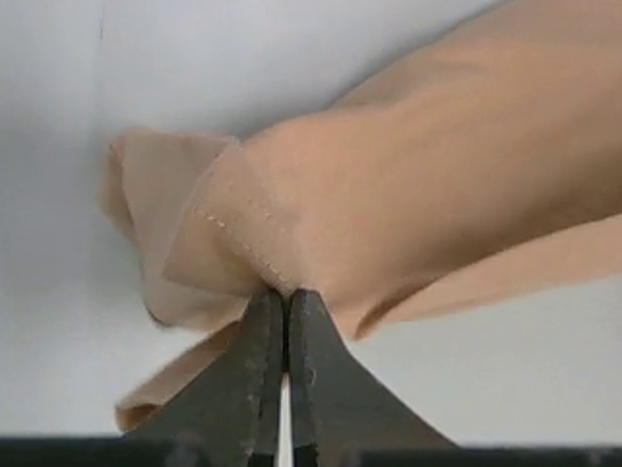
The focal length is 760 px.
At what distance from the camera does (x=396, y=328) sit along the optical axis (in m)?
0.399

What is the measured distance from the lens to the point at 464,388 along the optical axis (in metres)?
0.410

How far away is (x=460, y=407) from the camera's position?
0.408 m

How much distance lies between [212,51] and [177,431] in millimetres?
320

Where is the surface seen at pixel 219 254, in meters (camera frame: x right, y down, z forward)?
(-0.019, 0.004, 0.159)

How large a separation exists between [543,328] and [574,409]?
0.164 feet

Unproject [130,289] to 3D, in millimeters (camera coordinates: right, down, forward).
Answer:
(-85, 26, 356)

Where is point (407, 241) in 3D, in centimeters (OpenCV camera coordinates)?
(4.9, 0.4, 38.8)

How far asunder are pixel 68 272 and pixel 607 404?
308 mm

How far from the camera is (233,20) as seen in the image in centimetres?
38.3

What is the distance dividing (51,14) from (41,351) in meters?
0.158

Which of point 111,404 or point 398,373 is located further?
point 398,373

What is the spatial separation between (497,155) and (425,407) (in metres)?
0.139

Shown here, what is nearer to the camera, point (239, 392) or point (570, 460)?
point (570, 460)

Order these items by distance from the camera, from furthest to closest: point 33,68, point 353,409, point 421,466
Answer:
point 33,68 → point 353,409 → point 421,466

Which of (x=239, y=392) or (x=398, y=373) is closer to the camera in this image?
(x=239, y=392)

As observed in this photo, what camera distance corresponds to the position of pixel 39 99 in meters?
0.349

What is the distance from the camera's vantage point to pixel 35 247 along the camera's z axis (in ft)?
1.127

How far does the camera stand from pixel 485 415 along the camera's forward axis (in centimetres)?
41.3

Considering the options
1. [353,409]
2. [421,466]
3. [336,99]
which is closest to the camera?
[421,466]

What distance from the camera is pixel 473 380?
41.2 cm

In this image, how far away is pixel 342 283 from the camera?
372mm

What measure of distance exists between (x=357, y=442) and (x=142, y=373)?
0.293 m
